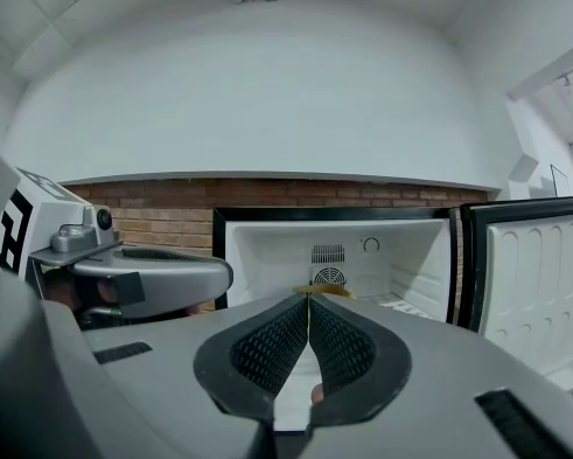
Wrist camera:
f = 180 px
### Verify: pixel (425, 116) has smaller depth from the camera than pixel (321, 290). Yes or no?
No.

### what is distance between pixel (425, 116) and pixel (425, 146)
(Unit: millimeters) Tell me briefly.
In the real scene, pixel (425, 116) and pixel (425, 146) are separated by 208 millimeters, point to point.

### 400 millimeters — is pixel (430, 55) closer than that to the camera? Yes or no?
No.

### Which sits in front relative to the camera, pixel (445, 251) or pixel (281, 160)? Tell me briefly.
Weighing pixel (445, 251) against pixel (281, 160) for camera distance, the nearer is pixel (445, 251).

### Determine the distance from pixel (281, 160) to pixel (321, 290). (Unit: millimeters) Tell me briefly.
The segment joining pixel (281, 160) and pixel (321, 290) has a length of 488 millimeters.

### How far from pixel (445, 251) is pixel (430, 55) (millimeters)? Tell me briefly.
Between pixel (430, 55) and pixel (445, 251), the distance is 1572 millimeters.

